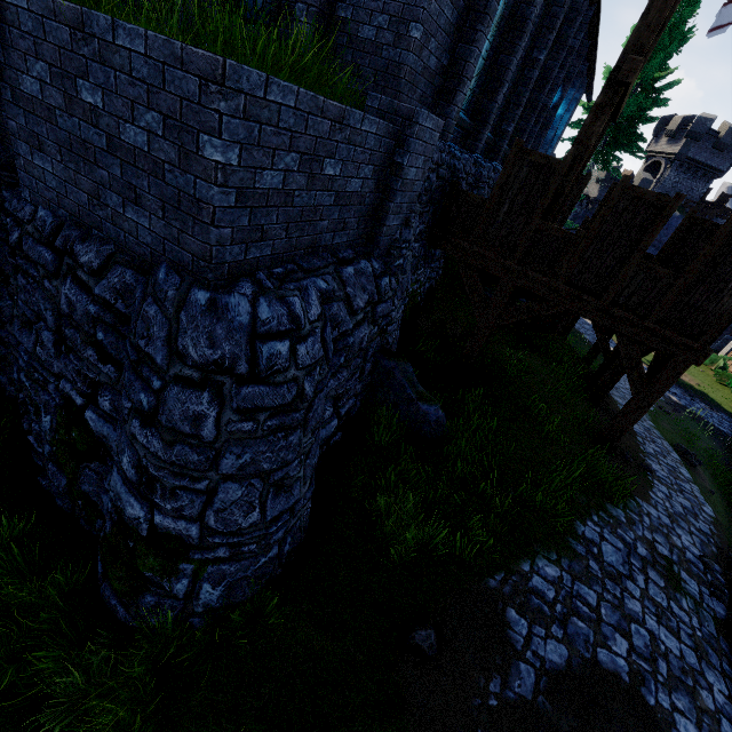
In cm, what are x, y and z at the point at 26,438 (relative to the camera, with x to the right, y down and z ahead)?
(-569, 122, 614)

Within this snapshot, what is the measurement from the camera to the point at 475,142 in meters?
10.3

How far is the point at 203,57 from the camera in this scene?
288 cm

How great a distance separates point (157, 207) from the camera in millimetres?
3746

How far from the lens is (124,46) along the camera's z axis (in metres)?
3.21

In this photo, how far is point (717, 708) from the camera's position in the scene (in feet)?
16.4

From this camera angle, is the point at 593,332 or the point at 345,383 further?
the point at 593,332

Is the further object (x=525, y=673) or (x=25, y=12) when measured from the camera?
(x=525, y=673)

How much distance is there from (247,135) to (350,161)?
1.85 meters

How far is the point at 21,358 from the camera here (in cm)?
573

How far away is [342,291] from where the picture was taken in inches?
209

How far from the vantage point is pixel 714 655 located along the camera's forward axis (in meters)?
5.64

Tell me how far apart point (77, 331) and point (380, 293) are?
441 centimetres

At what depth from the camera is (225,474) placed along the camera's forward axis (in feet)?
13.2

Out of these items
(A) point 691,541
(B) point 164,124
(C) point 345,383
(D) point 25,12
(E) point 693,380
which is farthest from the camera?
(E) point 693,380

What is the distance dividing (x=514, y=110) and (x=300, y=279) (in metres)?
11.8

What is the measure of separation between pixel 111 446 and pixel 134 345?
5.85ft

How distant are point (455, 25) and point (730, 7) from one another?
18.6ft

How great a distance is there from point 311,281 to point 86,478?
446 cm

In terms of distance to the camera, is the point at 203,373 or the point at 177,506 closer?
the point at 203,373

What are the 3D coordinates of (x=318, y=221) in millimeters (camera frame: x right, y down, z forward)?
(-631, -1924, 4867)

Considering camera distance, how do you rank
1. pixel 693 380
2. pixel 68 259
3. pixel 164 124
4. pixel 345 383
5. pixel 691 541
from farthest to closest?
1. pixel 693 380
2. pixel 691 541
3. pixel 345 383
4. pixel 68 259
5. pixel 164 124

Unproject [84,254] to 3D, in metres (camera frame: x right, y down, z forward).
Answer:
(-3.40, -1.34, 4.41)
